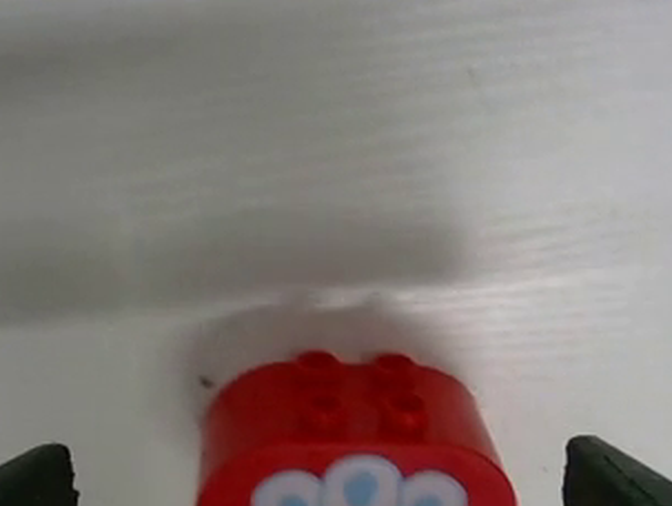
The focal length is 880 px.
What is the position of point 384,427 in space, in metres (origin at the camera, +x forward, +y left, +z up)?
(0.158, -0.009, -0.032)

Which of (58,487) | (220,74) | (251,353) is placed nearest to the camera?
(58,487)

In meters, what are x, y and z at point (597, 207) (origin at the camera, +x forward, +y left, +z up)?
(0.180, -0.053, 0.009)

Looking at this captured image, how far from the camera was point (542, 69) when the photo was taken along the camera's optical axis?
16.9cm

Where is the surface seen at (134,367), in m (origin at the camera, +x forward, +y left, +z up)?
(0.184, 0.042, -0.024)

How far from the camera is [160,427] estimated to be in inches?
7.46

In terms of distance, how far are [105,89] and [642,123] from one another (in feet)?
0.34

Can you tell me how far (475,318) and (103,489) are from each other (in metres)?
0.09

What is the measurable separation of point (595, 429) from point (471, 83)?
0.283 ft

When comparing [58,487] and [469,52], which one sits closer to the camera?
[58,487]

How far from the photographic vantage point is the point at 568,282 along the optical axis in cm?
18.5

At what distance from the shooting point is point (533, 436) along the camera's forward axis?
199 millimetres

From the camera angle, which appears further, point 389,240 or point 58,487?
point 389,240

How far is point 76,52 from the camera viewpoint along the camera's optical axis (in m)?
0.16

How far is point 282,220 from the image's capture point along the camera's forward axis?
0.17 meters

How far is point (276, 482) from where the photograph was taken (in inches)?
6.09

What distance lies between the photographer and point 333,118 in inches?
6.64

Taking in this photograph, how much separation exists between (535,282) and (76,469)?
0.11 m

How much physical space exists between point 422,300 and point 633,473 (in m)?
0.07

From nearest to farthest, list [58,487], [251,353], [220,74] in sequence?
[58,487] < [220,74] < [251,353]

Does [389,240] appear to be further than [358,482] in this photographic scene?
Yes

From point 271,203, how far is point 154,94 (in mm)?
30

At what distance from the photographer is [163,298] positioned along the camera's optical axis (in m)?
0.18
